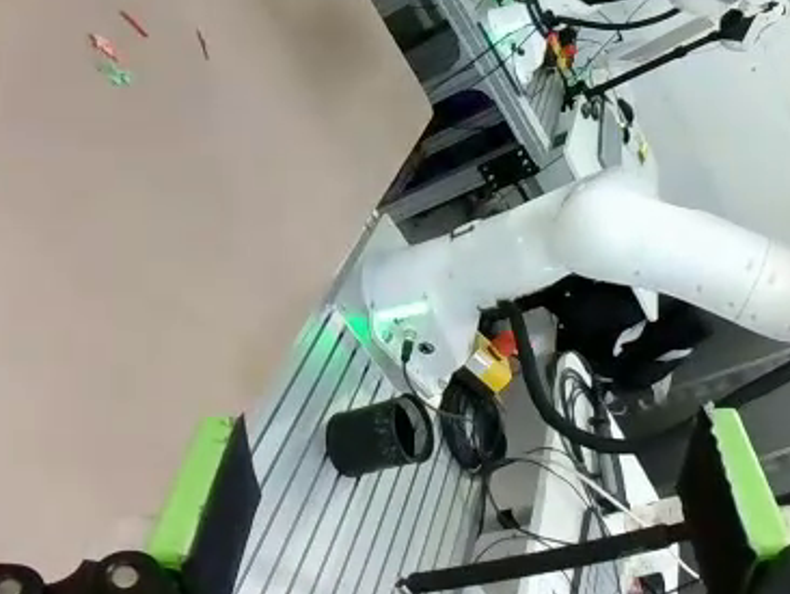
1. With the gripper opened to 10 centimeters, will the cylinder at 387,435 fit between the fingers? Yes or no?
Yes.
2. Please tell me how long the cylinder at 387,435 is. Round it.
12 centimeters.
